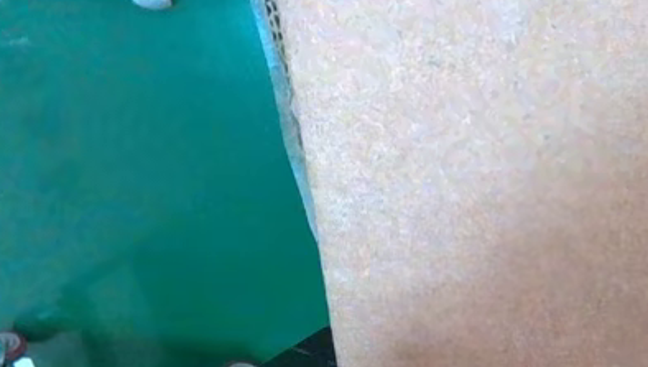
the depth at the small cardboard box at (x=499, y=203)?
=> About 10.3 cm from the camera.
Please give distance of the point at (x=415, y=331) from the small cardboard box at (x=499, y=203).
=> It's about 2.5 cm.
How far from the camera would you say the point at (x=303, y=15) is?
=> Roughly 10.1 cm.
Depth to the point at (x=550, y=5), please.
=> The depth is 9.3 cm.
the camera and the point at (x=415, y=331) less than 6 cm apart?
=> No
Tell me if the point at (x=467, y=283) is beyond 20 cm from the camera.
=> No
